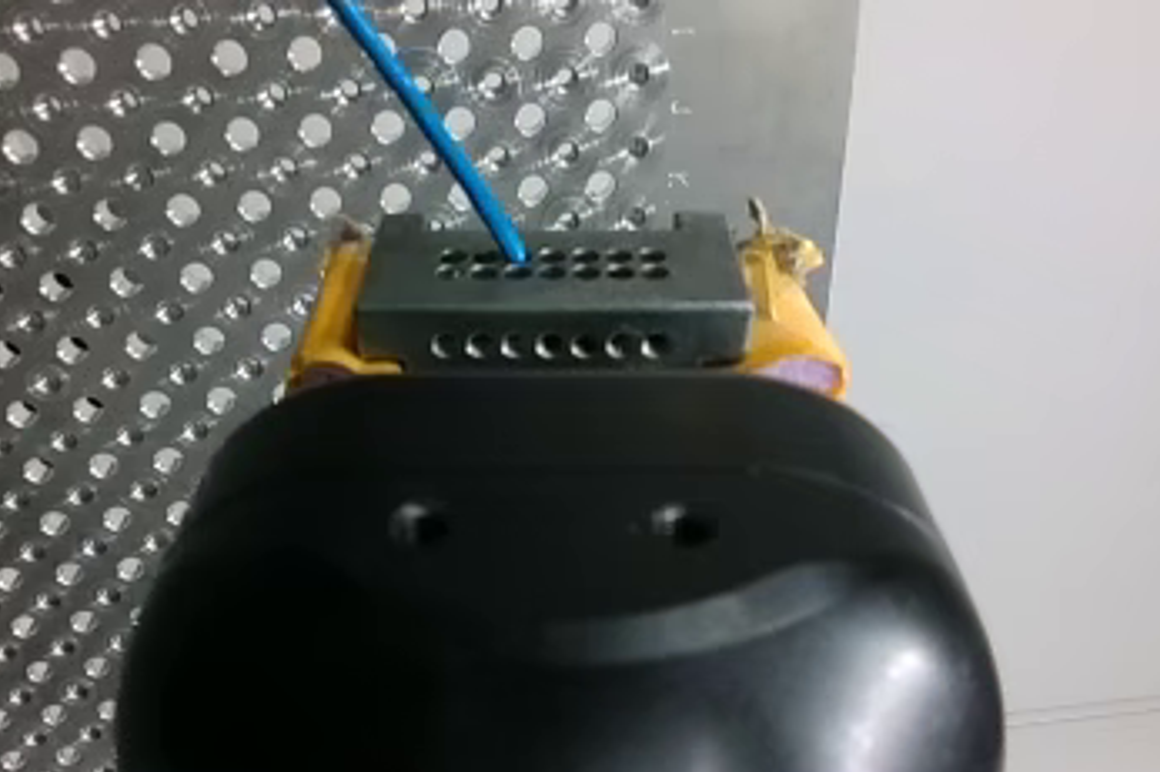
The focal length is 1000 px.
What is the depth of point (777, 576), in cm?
7.4
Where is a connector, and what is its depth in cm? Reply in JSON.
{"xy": [546, 292], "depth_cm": 12.3}
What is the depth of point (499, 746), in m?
0.07
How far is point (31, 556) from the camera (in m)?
0.34
